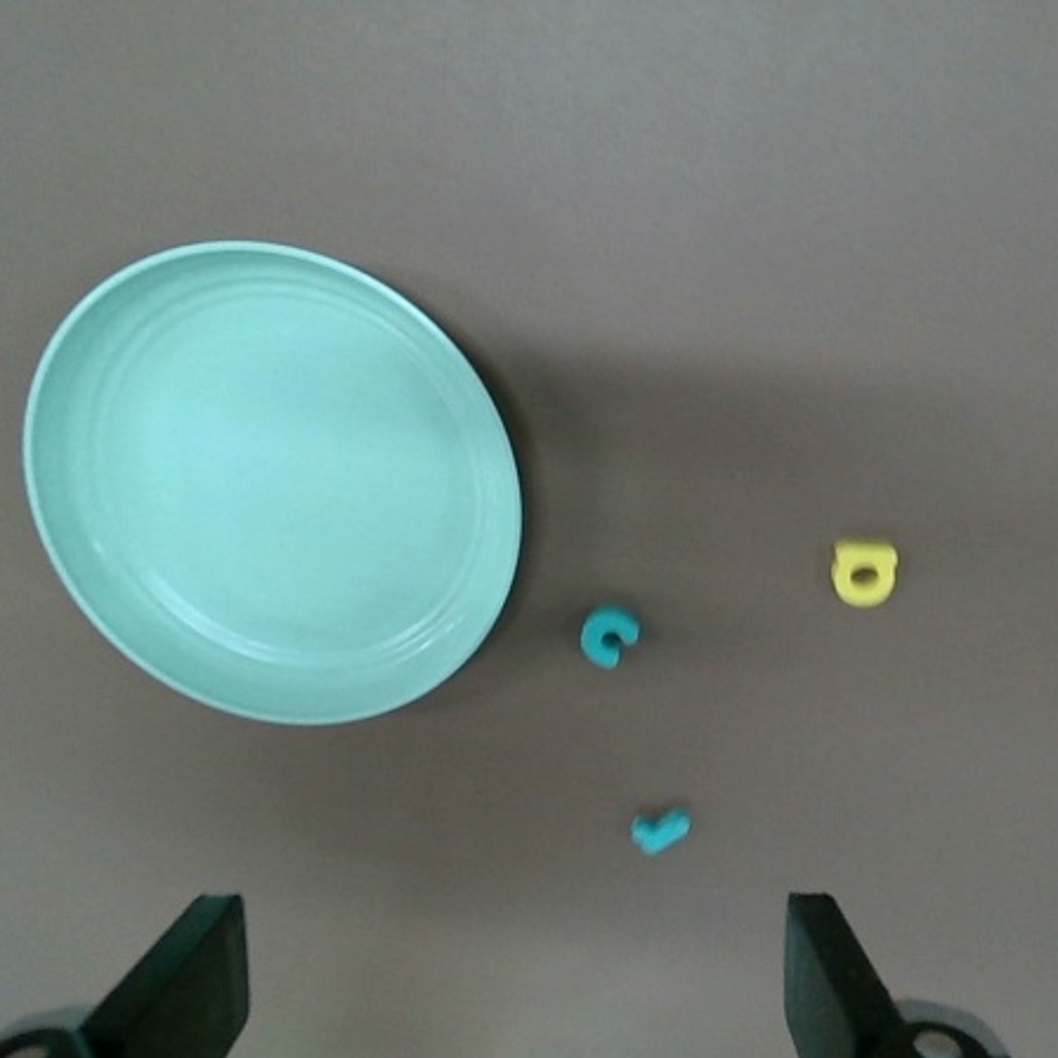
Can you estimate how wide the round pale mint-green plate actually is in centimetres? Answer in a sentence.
The round pale mint-green plate is approximately 19.6 centimeters in width.
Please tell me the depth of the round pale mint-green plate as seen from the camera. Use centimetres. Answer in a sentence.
The range from the camera to the round pale mint-green plate is 37.7 centimeters.
